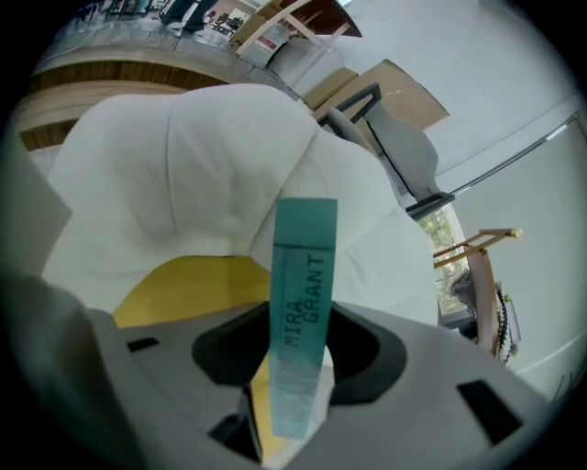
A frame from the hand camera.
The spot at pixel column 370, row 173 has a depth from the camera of 0.266 meters.
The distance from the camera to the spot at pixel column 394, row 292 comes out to 0.287 meters.
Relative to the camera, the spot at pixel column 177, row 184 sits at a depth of 0.122 meters.
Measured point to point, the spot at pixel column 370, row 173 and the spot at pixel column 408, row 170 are 0.529 meters apart.
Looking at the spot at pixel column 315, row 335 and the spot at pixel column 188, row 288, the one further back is the spot at pixel column 188, row 288.
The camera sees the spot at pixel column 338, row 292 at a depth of 0.308 meters.
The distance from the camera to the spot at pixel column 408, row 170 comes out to 0.552 meters.
